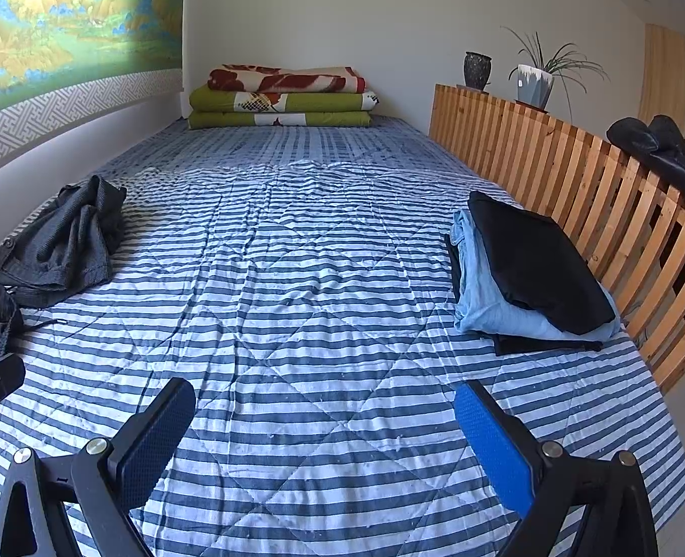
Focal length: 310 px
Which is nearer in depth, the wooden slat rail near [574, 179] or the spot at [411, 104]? the wooden slat rail near [574, 179]
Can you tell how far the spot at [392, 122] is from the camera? 155.4 centimetres
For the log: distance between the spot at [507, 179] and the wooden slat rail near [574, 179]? 27.7 centimetres
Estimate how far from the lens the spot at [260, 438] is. 23.1 centimetres
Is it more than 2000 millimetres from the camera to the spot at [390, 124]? no
